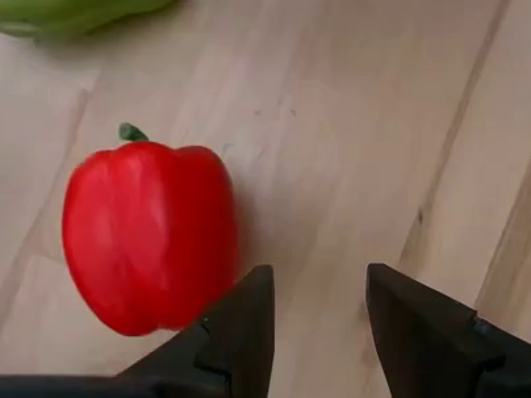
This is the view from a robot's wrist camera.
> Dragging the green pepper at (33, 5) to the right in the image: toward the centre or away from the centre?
toward the centre
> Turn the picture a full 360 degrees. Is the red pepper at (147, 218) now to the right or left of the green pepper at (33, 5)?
right
